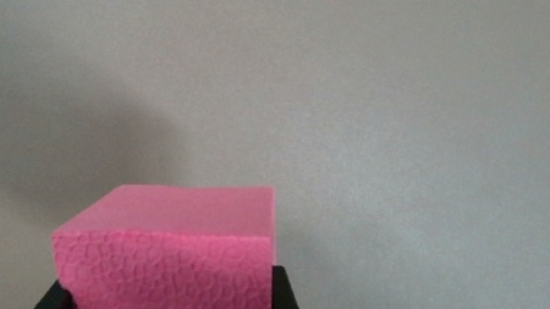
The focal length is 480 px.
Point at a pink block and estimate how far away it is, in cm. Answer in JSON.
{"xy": [165, 268], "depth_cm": 12.3}
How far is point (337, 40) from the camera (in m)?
0.264
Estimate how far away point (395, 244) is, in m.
0.278
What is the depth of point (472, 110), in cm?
27.3
